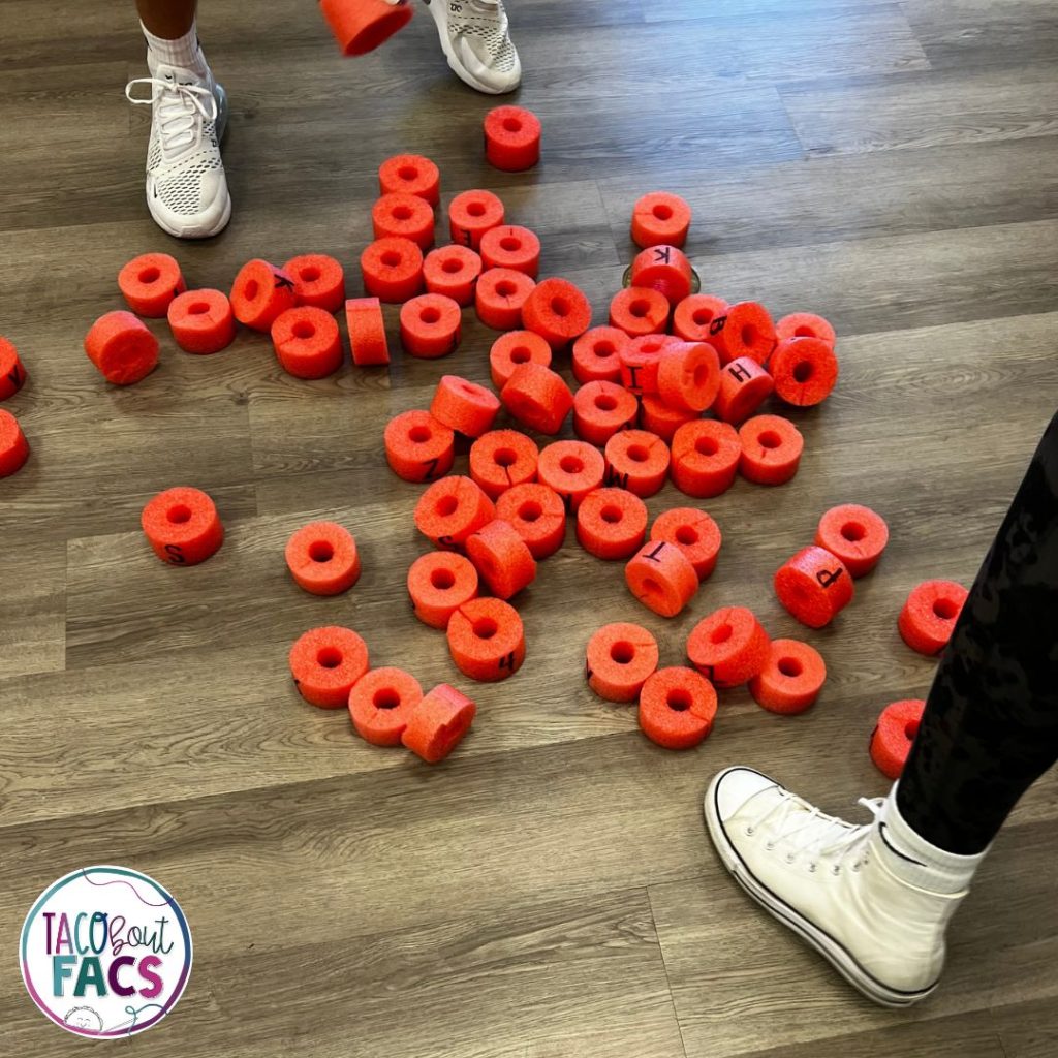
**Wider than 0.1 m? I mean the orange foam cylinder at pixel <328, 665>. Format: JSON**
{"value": false}

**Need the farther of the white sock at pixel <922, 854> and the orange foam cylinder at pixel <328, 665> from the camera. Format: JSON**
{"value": "orange foam cylinder"}

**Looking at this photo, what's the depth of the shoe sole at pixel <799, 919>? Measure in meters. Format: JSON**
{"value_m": 1.4}

